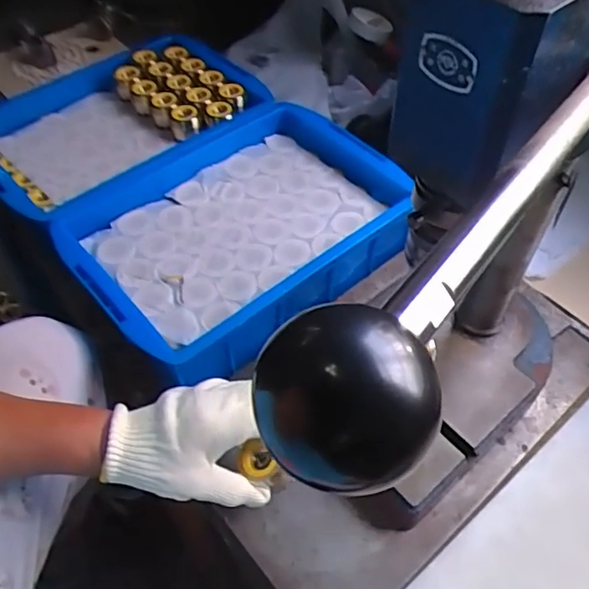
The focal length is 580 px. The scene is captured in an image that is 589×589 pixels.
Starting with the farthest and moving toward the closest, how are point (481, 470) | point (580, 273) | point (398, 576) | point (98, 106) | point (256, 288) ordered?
point (98, 106), point (580, 273), point (256, 288), point (481, 470), point (398, 576)

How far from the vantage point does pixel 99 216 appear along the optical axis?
0.640m

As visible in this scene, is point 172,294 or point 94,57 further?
point 94,57

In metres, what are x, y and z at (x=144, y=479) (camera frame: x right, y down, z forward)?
(-0.113, 0.139, 0.435)

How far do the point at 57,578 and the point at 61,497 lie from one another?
0.995ft

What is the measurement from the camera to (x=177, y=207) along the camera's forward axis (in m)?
0.659

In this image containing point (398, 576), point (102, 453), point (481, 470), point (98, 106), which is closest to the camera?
point (102, 453)

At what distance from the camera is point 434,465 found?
1.581 feet

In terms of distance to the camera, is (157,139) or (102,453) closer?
(102,453)

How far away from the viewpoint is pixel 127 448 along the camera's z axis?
0.433 meters

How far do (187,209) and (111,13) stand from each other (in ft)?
1.569

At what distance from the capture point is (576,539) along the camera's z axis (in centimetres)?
52.3

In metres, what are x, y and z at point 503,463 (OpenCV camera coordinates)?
(0.195, 0.157, 0.540)

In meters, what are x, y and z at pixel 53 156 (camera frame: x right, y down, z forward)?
(-0.292, -0.168, 0.701)

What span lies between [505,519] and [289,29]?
2.484 ft

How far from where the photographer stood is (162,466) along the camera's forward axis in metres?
0.429

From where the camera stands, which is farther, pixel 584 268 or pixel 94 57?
pixel 94 57

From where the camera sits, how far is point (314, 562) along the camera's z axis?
1.592 ft

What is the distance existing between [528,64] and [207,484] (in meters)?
0.357

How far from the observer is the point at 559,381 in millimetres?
593

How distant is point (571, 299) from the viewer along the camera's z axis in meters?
0.665

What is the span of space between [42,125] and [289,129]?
0.319 m

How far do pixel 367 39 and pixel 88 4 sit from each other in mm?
461
